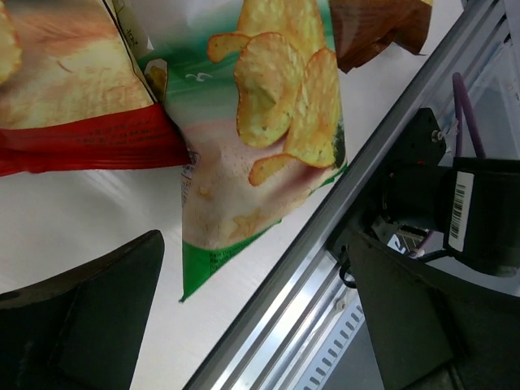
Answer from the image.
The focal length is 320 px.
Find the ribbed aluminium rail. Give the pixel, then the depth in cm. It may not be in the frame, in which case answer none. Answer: (316, 283), 30.8 centimeters
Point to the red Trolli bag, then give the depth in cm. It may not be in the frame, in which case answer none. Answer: none
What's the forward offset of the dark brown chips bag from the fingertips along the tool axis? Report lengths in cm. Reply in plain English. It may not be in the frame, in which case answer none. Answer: The axial distance from the jaws to the dark brown chips bag is 14.3 centimeters.
